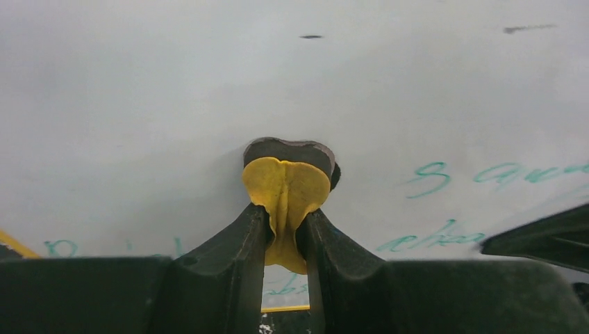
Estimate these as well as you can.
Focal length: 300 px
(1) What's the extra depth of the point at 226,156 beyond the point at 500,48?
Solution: 3 centimeters.
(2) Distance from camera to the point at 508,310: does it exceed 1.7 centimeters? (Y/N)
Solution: Y.
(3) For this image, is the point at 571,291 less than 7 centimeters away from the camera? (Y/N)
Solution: Y.
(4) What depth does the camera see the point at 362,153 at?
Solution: 13 centimeters.
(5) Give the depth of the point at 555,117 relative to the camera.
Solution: 12 centimeters.
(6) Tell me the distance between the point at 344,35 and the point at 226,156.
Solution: 7 centimeters.
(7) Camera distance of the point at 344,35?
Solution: 9 centimeters.
